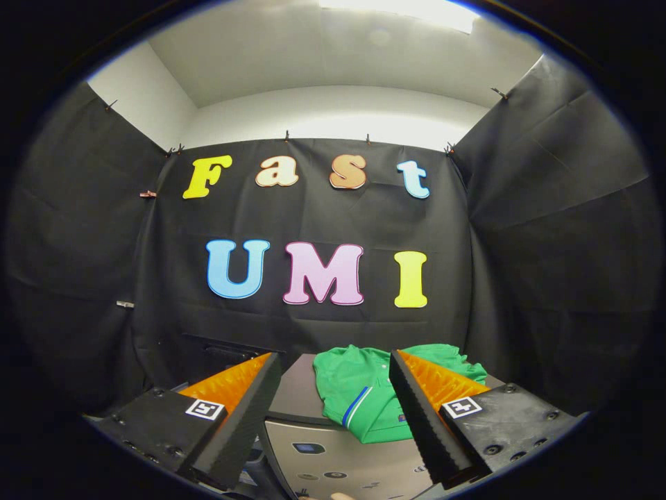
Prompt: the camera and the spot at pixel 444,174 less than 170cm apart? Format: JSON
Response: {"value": true}

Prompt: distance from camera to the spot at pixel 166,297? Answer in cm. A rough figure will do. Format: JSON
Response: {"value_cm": 90}

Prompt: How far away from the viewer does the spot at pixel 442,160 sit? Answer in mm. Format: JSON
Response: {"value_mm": 1168}

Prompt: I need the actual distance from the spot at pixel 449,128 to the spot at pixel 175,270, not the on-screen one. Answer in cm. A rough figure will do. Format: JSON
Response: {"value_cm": 215}

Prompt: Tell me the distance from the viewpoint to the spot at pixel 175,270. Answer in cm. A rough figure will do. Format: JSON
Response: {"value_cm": 95}

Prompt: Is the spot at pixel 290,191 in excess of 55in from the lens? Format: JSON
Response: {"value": false}

